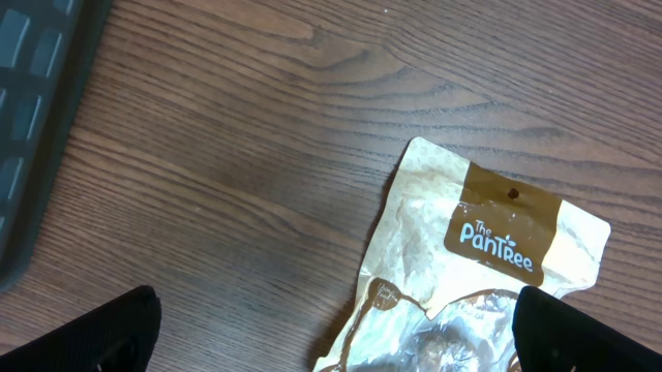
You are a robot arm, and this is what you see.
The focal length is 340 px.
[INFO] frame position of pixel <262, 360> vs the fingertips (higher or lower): lower
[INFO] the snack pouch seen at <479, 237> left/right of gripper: right
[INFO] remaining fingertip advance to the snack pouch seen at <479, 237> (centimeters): 10.9
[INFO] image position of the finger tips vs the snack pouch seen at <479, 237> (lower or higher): lower
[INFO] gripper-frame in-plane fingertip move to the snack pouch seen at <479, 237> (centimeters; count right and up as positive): (9.6, -5.2)
